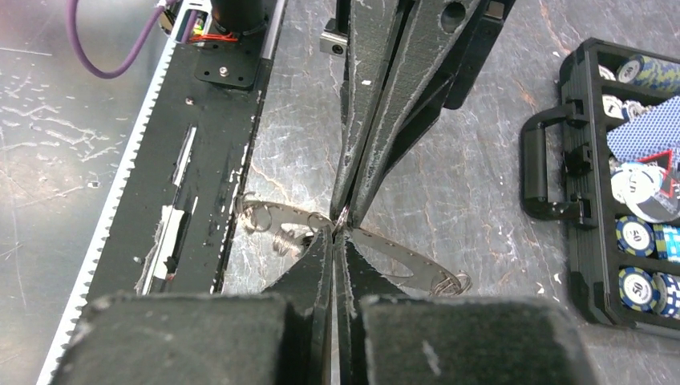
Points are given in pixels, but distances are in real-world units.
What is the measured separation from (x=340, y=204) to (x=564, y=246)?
36.2 cm

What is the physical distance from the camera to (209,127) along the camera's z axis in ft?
1.28

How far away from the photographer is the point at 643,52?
416mm

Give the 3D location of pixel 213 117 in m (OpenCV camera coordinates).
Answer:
(-0.142, -0.087, 0.395)

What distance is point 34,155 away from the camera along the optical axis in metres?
0.36

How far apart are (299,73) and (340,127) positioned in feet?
0.29

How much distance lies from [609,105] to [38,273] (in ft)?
2.07

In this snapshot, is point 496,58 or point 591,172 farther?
point 496,58

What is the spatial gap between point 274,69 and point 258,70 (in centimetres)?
2.0

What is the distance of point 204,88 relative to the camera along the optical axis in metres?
0.41

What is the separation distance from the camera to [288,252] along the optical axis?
14.01 inches

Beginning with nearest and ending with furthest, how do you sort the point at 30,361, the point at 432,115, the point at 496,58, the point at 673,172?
the point at 432,115 < the point at 30,361 < the point at 673,172 < the point at 496,58

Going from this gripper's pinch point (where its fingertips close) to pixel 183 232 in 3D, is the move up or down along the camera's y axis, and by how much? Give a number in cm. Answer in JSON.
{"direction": "down", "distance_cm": 2.3}

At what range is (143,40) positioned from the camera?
404 mm

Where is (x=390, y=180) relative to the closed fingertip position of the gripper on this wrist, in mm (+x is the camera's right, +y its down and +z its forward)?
(60, -32, 244)

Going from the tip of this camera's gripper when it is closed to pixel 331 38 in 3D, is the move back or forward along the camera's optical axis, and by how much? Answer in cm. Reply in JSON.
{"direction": "forward", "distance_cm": 2.2}

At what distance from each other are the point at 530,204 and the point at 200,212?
1.174 ft

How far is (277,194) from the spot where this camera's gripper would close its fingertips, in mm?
235

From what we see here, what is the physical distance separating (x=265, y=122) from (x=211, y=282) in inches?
7.33

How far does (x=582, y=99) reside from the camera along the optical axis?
39.0 cm

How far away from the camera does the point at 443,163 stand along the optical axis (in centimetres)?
40.6

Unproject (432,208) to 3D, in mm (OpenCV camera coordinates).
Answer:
(105, 16, 387)

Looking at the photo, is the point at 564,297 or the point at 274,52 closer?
the point at 564,297

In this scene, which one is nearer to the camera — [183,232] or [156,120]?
[183,232]

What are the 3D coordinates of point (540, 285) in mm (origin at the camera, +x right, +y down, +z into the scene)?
(217, 98, 369)

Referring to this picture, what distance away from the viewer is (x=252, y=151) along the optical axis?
1.277ft

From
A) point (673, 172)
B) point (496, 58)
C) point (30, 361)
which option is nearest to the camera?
point (30, 361)
